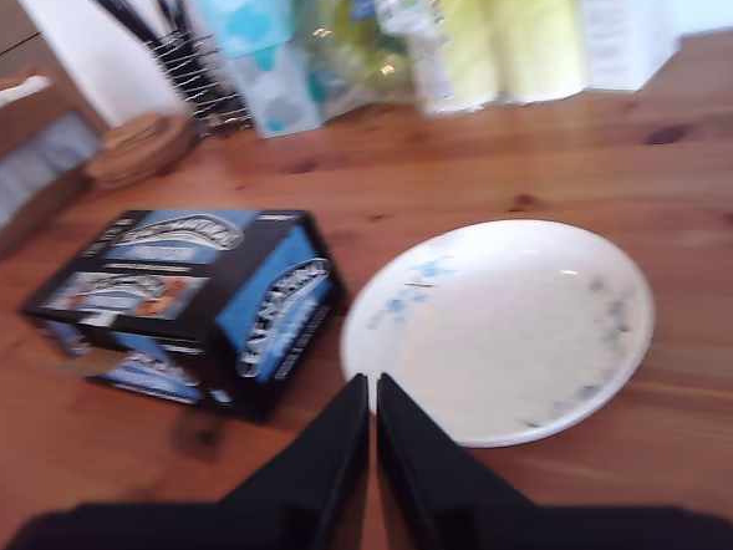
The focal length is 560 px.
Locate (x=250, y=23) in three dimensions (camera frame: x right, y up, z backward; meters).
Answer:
(-0.148, 0.323, -0.722)

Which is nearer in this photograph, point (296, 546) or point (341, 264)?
point (296, 546)

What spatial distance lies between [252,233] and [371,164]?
0.26m

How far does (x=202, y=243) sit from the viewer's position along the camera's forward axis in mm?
452

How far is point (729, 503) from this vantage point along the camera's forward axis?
0.876 ft

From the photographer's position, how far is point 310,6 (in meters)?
0.74

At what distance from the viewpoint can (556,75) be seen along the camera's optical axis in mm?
606

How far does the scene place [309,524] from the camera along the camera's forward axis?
2.62 inches

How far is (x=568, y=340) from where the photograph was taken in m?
0.36

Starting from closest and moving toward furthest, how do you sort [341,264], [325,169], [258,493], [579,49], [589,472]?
[258,493]
[589,472]
[341,264]
[579,49]
[325,169]

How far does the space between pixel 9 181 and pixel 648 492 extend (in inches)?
37.92

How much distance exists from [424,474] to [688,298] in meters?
0.34

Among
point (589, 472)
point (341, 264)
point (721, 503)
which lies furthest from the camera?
point (341, 264)

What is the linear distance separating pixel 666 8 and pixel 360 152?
0.35 metres

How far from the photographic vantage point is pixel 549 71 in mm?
605

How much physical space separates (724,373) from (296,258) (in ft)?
0.94

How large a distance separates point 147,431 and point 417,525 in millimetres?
417

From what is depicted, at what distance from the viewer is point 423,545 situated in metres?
0.08

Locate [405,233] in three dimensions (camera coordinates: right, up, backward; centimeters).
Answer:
(3.6, 3.9, -53.0)

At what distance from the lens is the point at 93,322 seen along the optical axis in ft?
1.36

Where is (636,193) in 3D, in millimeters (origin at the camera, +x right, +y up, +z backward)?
(218, 66, -457)

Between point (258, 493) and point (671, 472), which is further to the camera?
point (671, 472)

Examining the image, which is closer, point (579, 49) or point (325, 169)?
point (579, 49)
